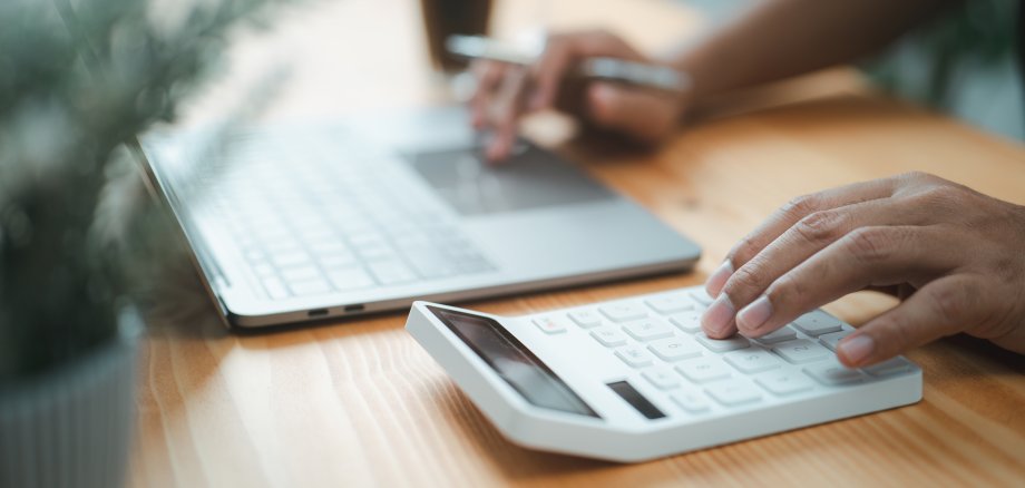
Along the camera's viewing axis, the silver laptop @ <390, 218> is 68.0 cm out.
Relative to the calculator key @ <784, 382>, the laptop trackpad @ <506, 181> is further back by 20.8 cm.
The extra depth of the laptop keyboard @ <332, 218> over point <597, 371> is 12.9 cm.
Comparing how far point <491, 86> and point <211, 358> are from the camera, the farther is point <491, 86>.
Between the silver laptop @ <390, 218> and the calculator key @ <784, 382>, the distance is 21.5 cm.
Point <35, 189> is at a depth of 41.7 cm.
